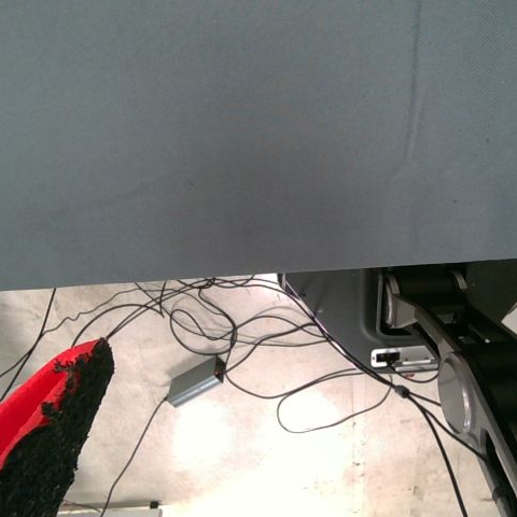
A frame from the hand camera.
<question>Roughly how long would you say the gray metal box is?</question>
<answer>21.6 cm</answer>
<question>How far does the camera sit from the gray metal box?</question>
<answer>140.0 cm</answer>
